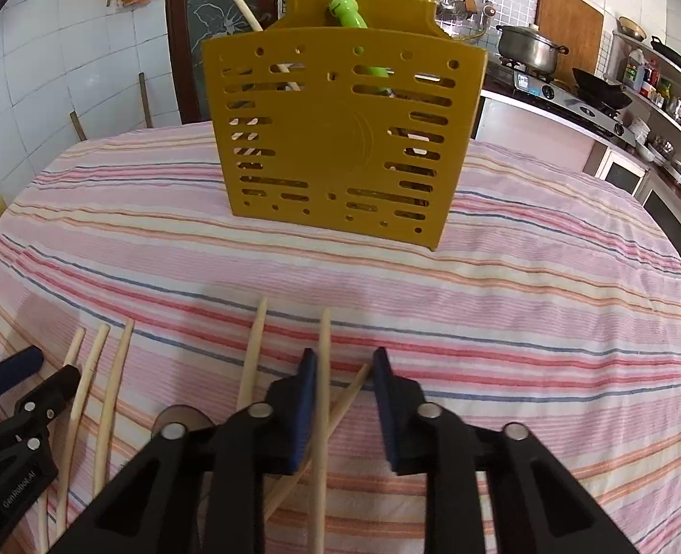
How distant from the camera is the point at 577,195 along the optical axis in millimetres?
243

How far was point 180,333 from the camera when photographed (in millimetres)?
135

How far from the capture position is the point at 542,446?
2.15 inches

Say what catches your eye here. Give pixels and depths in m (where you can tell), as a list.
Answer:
- green-handled utensil (349, 13)
- yellow slotted holder (342, 144): 0.149 m

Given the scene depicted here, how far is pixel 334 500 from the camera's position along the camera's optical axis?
90mm

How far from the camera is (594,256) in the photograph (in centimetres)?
18.2

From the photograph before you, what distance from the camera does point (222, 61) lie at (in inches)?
4.65

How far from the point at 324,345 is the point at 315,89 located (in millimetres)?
127

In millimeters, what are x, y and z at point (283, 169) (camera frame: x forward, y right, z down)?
(169, -35, -66)

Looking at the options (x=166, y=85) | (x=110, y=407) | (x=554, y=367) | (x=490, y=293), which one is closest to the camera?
(x=110, y=407)

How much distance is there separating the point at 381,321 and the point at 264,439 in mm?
88

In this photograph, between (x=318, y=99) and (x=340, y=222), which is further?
(x=340, y=222)

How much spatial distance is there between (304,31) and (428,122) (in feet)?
0.26

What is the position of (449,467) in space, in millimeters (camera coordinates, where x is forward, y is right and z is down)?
(55, 26, 45)

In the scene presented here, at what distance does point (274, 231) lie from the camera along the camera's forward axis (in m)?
0.19

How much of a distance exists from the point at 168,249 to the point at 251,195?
0.07 metres

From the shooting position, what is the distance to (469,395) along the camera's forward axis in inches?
4.66

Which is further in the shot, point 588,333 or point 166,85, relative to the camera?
point 166,85
